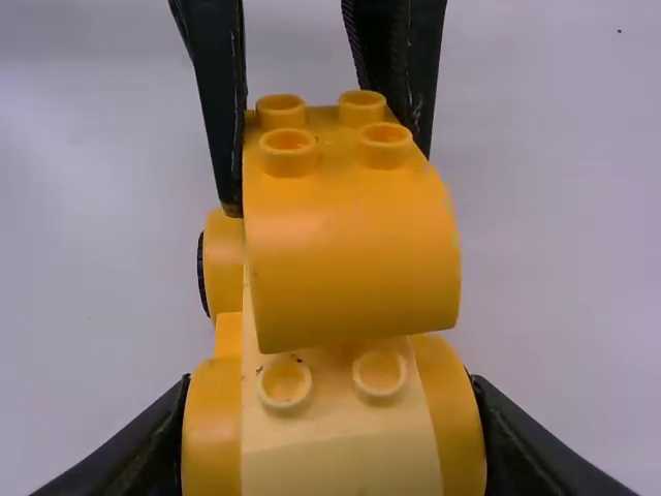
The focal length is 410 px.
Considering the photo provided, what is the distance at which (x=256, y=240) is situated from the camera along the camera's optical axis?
62mm

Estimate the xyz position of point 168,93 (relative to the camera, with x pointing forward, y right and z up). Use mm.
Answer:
(220, -89, 87)

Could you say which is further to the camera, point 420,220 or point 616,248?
point 616,248

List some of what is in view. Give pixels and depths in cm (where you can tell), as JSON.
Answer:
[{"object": "black-edged wheel", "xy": [201, 275]}, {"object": "rounded yellow block", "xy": [352, 249], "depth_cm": 6.3}]

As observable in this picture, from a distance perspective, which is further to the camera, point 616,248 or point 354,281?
point 616,248

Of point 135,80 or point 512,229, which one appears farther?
point 135,80

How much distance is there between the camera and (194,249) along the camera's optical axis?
0.145 meters

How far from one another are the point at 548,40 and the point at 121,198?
27.8 centimetres

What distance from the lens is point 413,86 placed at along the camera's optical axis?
83 mm

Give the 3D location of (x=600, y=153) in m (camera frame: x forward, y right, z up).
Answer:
(0.182, 0.122, 0.045)

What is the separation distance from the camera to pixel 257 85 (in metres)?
0.226

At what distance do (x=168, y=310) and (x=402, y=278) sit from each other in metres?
0.090

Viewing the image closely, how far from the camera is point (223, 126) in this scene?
0.256ft

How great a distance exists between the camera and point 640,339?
120mm

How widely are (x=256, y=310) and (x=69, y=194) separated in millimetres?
144

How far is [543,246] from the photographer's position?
14.5 centimetres

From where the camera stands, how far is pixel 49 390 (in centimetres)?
11.1

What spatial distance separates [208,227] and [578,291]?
0.387ft
